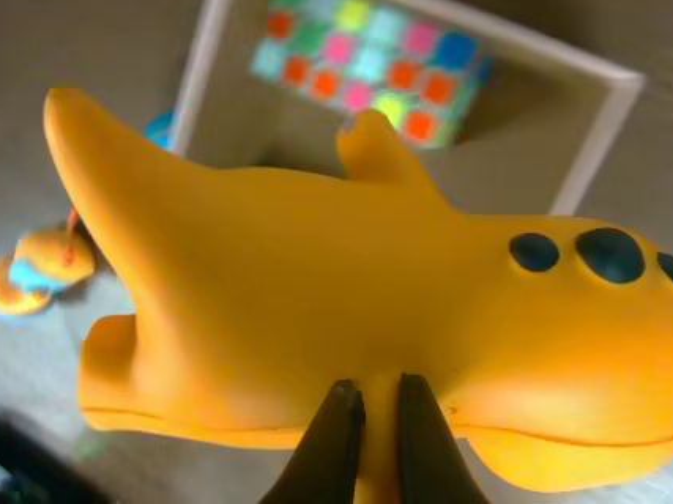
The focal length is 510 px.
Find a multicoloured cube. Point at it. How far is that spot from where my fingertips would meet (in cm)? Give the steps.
Where the fingertips would meet: pixel (363, 406), depth ≈ 9.5 cm
Multicoloured cube: pixel (349, 49), depth ≈ 26.8 cm
Forward = object depth - fingertip depth = 26.8 - 9.5 = 17.3 cm
Right of the fingertips ≈ -0.8 cm
Down from the fingertips ≈ -12.4 cm
Straight-line distance = √(forward² + right² + down²) = √(17.3² + (-0.8)² + (-12.4)²) = 21.3 cm
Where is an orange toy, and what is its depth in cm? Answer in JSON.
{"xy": [311, 281], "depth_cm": 9.7}
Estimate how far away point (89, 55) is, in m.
0.406
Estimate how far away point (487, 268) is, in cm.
10.7
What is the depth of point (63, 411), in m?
0.481
